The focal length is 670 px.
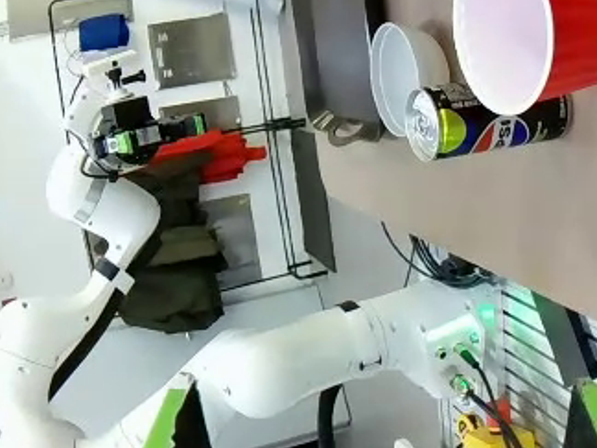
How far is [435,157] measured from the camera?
0.44 m

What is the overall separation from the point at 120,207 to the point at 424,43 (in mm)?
556

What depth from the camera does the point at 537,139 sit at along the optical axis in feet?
1.51

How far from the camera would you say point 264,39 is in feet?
13.99

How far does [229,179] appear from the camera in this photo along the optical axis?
444.3 cm

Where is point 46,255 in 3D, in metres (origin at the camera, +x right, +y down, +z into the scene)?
(-1.660, 0.208, 4.197)

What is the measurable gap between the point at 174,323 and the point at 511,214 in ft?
13.32

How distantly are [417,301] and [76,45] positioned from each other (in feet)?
11.91

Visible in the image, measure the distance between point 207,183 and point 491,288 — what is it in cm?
364.7

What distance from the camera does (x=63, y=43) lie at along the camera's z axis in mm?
3956

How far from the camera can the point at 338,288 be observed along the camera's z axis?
4.22m

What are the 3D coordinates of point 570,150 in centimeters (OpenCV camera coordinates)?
(20.3, -5.5, 47.1)

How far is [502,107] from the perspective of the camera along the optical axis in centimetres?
36.9

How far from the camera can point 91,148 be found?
0.88m

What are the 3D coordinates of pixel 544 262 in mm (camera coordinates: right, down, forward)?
(206, 33, 535)

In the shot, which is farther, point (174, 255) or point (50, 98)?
point (174, 255)

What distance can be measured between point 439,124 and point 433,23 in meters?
0.24

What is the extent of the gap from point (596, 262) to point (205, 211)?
4107 mm

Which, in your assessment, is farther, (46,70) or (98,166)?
(46,70)

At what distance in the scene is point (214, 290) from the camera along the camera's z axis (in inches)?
175.47

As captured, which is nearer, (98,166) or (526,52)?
(526,52)

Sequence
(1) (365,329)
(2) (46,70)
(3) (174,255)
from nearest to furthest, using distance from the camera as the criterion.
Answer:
(1) (365,329), (2) (46,70), (3) (174,255)

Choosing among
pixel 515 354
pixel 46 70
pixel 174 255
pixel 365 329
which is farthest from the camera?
pixel 174 255
